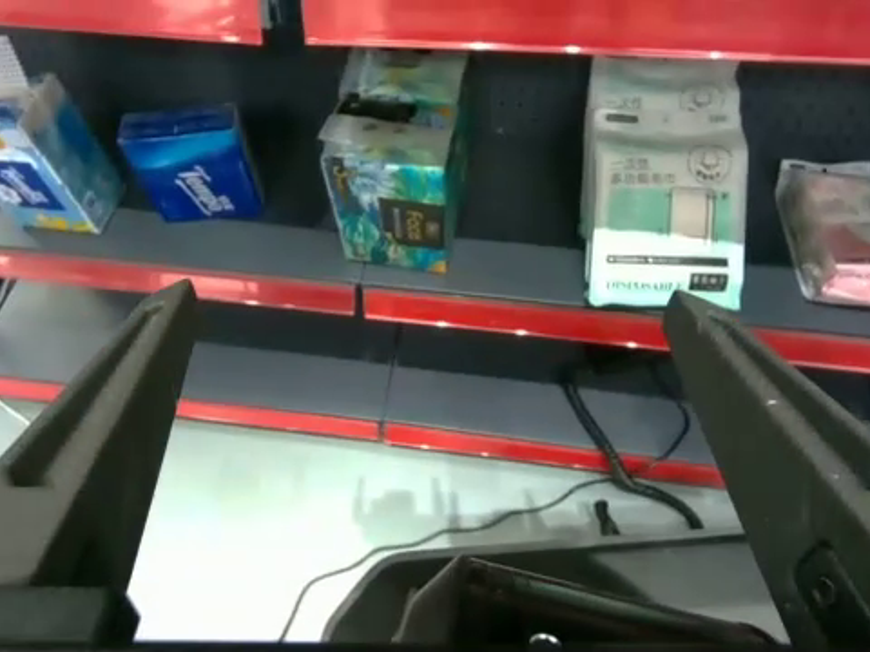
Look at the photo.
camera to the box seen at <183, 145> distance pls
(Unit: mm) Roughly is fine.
Approx. 711 mm.

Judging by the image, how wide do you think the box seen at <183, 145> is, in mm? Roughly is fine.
Approx. 145 mm.

